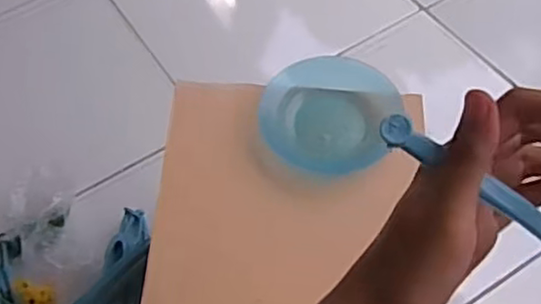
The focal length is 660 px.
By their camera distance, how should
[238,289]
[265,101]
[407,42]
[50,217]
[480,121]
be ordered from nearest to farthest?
[480,121] → [238,289] → [265,101] → [50,217] → [407,42]

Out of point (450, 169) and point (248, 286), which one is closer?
point (450, 169)

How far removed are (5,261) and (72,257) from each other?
107 millimetres

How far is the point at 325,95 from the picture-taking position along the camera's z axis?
0.622m

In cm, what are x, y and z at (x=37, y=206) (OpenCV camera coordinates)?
(-29.5, 6.9, 82.4)

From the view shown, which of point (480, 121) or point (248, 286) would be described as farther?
point (248, 286)

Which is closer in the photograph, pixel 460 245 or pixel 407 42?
pixel 460 245

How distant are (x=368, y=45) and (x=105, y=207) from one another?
47.8 centimetres

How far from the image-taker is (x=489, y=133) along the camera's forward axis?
25.8 centimetres

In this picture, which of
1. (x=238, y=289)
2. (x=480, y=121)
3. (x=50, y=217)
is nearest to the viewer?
(x=480, y=121)

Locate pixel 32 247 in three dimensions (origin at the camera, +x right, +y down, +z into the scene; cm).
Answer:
(-27.7, 11.0, 75.6)

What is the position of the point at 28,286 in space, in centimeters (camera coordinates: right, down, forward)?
(-28.3, 15.7, 76.2)

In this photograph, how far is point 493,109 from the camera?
25.6cm

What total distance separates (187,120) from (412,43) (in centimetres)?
50.9

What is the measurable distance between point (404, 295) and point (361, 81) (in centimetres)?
38.1

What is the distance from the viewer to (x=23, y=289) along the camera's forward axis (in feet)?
2.497

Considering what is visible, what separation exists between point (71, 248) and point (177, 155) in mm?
272

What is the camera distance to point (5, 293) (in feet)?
2.570

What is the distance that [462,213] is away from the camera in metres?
0.261

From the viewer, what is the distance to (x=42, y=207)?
2.720 feet

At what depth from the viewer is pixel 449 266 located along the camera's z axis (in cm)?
26.0

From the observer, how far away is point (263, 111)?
2.025ft

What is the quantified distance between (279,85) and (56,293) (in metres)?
0.373
